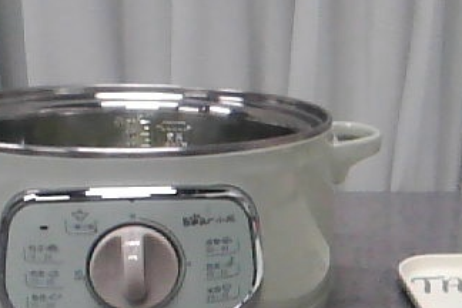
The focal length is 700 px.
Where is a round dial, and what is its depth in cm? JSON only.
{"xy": [133, 264], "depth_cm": 31.0}
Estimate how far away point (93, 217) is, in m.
0.313
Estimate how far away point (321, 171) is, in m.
0.393
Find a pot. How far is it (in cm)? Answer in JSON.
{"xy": [117, 238], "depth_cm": 31.2}
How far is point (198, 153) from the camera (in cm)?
32.6
